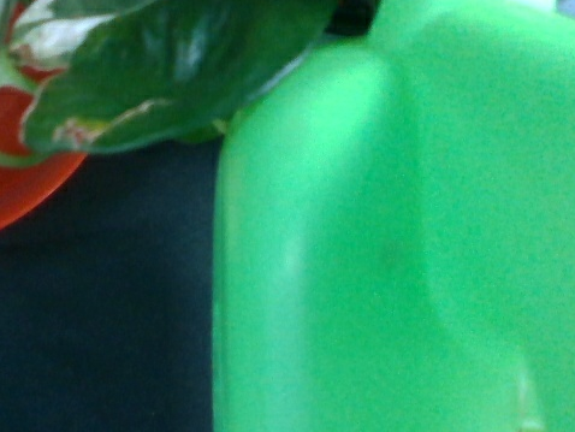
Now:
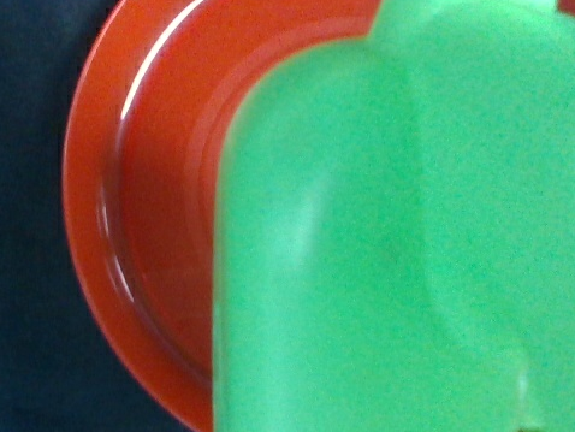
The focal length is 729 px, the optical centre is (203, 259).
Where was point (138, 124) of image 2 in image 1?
out of view
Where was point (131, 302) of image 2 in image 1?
out of view
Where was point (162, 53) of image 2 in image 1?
out of view
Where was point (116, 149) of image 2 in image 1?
out of view
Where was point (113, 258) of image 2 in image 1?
out of view
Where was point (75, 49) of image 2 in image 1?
out of view
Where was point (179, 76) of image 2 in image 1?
out of view
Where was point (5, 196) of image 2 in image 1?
out of view
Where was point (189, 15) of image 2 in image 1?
out of view
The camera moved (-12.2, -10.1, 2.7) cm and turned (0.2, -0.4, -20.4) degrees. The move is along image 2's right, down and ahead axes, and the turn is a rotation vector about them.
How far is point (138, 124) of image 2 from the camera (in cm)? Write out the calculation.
In image 1: out of view, so can't triangulate
Depth ≈ 24.3 cm
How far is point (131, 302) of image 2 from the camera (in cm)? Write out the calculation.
In image 1: out of view, so can't triangulate
Depth ≈ 23.9 cm
